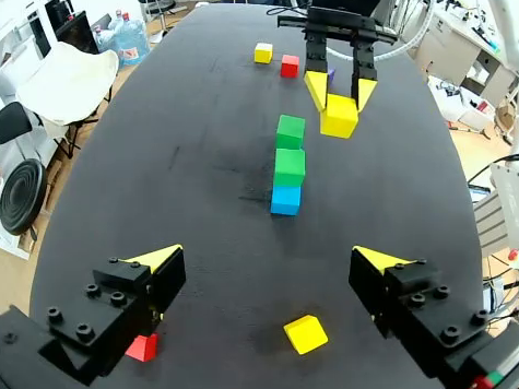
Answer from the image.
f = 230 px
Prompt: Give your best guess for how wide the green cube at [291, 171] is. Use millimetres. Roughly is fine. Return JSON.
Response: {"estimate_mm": 29}

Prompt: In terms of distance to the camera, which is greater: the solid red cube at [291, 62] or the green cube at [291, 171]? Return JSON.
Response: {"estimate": "solid red cube"}

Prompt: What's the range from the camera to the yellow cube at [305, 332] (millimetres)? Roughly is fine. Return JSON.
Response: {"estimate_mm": 173}

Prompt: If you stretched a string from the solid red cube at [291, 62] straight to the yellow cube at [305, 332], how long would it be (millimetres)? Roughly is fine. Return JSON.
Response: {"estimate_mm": 404}

